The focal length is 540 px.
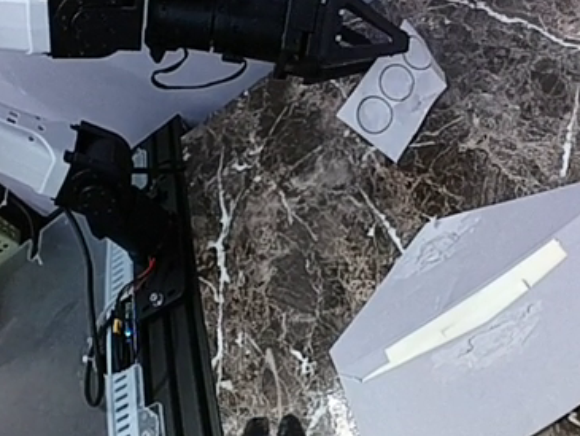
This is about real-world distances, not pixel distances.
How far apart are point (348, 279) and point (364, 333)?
52mm

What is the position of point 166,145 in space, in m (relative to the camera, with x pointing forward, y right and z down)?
(0.702, -0.164, -0.094)

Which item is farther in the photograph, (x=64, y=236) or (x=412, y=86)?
(x=64, y=236)

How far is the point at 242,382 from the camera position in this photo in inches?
16.85

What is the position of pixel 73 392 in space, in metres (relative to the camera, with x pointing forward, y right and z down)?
(0.531, -0.227, 0.189)

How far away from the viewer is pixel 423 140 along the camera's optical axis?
45.9cm

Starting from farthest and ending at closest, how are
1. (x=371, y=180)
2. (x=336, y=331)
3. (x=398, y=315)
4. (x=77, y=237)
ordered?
(x=77, y=237)
(x=371, y=180)
(x=336, y=331)
(x=398, y=315)

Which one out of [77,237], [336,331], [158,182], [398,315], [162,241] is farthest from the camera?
[77,237]

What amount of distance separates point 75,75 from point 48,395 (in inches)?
15.70

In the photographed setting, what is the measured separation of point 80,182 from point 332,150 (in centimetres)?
24.1

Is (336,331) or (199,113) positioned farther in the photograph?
(199,113)

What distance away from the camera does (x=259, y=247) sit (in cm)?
50.2

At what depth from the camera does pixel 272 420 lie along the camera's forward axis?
0.392 m

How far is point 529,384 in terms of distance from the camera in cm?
30.1

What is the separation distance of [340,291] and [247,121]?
0.282 metres

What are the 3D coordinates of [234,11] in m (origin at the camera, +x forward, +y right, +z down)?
(0.390, -0.042, -0.155)

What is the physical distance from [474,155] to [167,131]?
1.446 ft

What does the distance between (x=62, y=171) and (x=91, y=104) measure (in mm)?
253

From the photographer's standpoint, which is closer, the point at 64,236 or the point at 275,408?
the point at 275,408

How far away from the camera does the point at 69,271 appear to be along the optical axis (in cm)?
66.9

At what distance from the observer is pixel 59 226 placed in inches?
29.64

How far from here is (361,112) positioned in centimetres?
49.2

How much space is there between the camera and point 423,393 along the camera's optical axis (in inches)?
13.29
